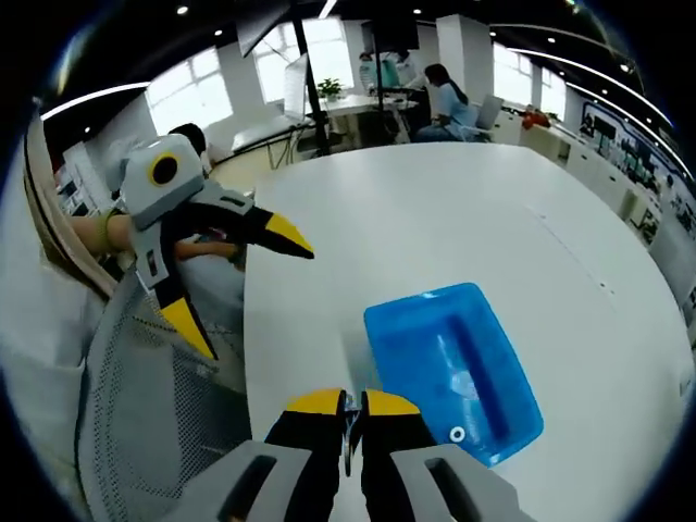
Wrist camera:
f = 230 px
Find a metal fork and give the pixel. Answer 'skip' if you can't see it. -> skip
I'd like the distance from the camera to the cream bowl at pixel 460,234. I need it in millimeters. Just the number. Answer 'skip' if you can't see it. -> skip
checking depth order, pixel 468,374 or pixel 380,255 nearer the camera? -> pixel 468,374
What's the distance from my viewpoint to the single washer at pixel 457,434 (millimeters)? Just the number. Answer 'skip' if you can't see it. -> 160
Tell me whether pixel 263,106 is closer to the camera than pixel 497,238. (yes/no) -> No
